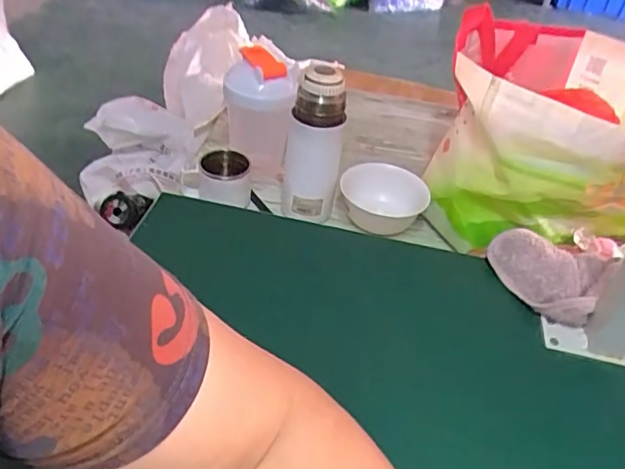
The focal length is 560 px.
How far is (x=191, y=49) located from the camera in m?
1.35

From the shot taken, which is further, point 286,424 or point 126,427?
point 286,424

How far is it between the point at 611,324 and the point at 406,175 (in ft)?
1.22

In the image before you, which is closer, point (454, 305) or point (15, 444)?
point (15, 444)

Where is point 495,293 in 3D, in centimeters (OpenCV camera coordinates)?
(18.1, 5.8, 55.2)

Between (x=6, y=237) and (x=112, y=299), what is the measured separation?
0.05 metres

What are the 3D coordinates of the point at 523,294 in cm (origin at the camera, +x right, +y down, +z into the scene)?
(21.2, 6.1, 55.9)

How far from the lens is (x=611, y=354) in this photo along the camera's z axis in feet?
1.66

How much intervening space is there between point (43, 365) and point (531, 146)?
1.828 ft

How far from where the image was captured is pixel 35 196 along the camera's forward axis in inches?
8.51

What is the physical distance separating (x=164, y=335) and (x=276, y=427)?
0.305ft

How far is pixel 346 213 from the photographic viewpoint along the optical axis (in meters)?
0.76

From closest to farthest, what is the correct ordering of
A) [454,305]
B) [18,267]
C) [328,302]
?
[18,267] < [454,305] < [328,302]

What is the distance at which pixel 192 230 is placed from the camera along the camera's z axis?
0.64m

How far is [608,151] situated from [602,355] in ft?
0.71

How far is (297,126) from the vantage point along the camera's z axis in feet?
2.20

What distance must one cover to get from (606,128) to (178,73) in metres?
1.04

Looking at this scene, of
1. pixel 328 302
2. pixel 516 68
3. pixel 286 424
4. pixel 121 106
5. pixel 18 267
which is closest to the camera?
pixel 18 267

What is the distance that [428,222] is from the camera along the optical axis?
2.474ft

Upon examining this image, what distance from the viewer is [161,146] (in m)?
1.16

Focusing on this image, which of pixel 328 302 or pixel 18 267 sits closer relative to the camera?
pixel 18 267

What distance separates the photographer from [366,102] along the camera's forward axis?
3.625 feet

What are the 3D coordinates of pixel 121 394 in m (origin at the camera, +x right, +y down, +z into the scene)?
(-0.085, 0.071, 0.249)
